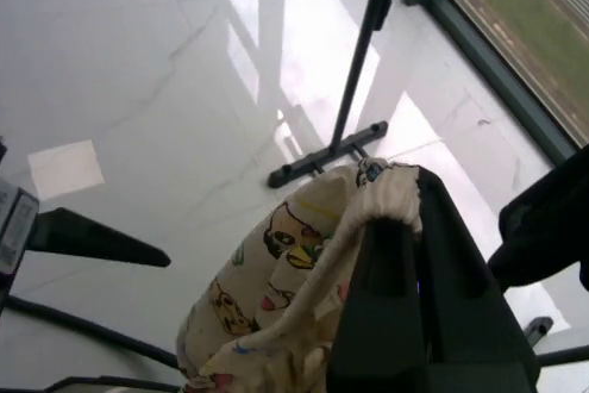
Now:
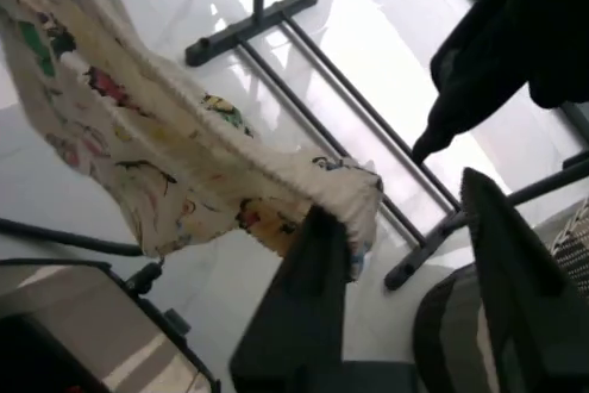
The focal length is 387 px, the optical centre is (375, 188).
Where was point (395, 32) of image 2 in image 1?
[455, 163]
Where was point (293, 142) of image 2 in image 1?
hidden
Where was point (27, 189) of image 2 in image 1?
[116, 296]
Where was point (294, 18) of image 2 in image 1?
[364, 148]
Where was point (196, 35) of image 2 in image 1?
[279, 160]
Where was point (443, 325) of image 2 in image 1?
out of view
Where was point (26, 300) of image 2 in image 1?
out of view
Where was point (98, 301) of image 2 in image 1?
out of view
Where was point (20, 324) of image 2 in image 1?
out of view
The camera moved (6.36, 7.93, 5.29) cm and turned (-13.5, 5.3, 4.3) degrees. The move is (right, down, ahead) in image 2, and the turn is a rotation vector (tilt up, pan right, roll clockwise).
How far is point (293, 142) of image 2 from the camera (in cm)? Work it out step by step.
Same point in image 1: hidden, so can't triangulate
Depth by eye ≈ 94.5 cm
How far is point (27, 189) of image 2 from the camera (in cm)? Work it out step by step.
Same point in image 1: (116, 296)
Lens distortion: too large to triangulate
Depth by eye ≈ 73.3 cm
